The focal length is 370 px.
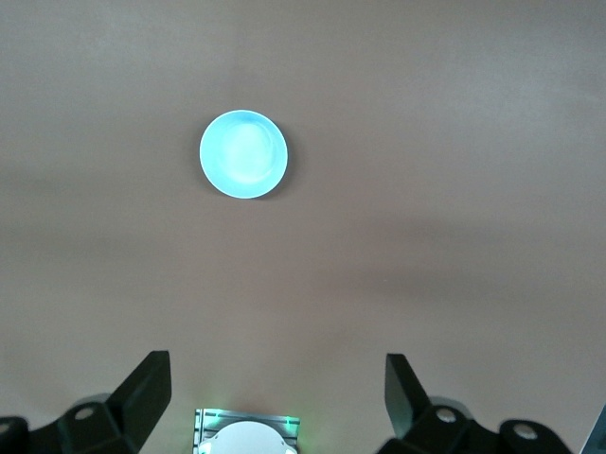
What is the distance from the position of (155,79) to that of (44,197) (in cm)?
24.7

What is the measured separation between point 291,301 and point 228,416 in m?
0.26

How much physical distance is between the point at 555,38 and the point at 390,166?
28.6cm

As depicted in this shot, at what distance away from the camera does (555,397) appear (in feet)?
2.24

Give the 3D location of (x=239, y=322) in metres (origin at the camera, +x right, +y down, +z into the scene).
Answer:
(-0.112, 0.158, 0.618)

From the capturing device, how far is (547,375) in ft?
2.19

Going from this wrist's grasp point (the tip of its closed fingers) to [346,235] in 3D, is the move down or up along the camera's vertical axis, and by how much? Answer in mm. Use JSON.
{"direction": "up", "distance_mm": 49}

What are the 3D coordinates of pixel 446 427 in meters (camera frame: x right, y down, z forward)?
(0.038, 0.054, 0.099)

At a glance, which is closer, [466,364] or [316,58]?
[316,58]

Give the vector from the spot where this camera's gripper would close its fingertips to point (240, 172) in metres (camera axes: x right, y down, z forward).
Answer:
(-0.085, -0.143, 0.383)

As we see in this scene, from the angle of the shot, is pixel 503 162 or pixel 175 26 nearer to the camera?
pixel 175 26

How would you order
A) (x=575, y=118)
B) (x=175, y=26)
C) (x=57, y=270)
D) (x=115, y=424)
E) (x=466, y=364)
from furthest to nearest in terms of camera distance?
1. (x=466, y=364)
2. (x=57, y=270)
3. (x=575, y=118)
4. (x=175, y=26)
5. (x=115, y=424)

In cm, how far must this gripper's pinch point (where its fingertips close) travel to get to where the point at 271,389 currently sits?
54.8

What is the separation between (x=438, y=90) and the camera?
525 millimetres

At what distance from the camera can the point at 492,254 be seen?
59.9 cm

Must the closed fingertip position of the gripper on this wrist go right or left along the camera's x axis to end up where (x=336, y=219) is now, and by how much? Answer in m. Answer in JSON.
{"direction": "right", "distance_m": 0.060}

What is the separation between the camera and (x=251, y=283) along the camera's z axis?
599 millimetres

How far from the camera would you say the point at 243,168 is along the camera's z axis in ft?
1.79

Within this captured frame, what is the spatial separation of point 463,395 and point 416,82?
1.832 ft

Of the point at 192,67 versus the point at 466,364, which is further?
the point at 466,364

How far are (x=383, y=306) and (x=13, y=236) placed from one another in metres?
0.60

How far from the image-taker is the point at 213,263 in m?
0.59

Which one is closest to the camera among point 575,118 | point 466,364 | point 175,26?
point 175,26

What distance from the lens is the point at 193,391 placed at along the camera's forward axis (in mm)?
655

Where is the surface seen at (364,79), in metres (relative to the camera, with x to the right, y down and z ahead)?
(0.083, -0.211, 0.518)

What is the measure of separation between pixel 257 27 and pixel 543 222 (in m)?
0.53

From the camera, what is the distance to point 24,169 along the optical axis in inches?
21.07
